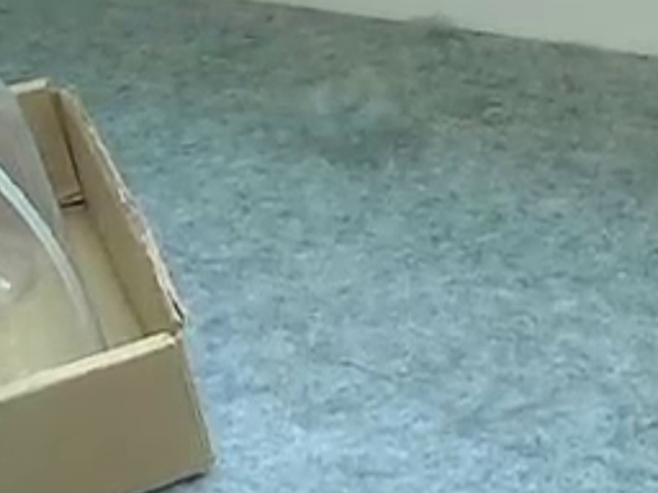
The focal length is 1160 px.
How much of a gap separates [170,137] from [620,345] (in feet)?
0.642

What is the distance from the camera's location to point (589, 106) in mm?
416

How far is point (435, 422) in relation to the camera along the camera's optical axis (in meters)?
0.287

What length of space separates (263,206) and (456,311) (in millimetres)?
88

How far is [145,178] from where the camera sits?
0.410 meters

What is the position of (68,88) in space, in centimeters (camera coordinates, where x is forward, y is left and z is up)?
(37.1, 7.5, 4.5)

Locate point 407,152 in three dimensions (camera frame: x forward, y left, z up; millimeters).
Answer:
(404, -27, 32)

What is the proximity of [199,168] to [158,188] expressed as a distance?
0.016 meters

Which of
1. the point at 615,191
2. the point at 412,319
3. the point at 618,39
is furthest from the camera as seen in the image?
the point at 618,39

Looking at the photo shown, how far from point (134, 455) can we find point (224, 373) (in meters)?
0.050

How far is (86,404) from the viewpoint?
0.259 metres

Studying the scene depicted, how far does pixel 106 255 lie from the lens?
366mm

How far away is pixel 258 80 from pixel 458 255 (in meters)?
0.145

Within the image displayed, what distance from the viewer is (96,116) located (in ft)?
1.482

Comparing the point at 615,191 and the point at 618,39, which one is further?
the point at 618,39

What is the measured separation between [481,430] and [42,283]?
11.0 cm

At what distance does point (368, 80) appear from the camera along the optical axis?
17.79 inches

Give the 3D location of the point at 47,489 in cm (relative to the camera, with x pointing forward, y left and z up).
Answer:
(26.7, 6.2, -5.4)

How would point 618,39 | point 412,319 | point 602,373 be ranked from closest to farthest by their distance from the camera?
point 602,373 → point 412,319 → point 618,39

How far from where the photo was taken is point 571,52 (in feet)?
1.489

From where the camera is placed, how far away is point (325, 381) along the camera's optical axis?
1.008ft

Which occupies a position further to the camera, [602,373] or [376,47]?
[376,47]
